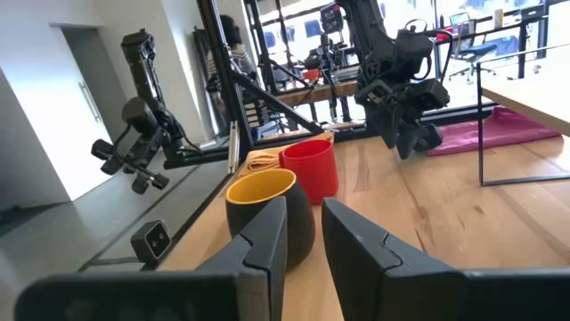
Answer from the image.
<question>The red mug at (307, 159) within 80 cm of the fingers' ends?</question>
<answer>yes</answer>
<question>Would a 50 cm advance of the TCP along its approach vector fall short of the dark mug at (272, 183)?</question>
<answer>no</answer>
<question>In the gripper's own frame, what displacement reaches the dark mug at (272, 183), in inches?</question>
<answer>Move the gripper 1.0 in left, 4.2 in down and 9.7 in forward.</answer>
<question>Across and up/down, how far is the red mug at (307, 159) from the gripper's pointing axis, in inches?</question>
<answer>To center the red mug at (307, 159) on the tool axis, the gripper moves 1.0 in right and 4.0 in down.</answer>
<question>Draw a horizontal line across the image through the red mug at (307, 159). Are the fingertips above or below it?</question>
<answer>In the image, the fingertips are below the red mug at (307, 159).</answer>
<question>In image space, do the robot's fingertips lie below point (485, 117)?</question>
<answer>Yes.</answer>
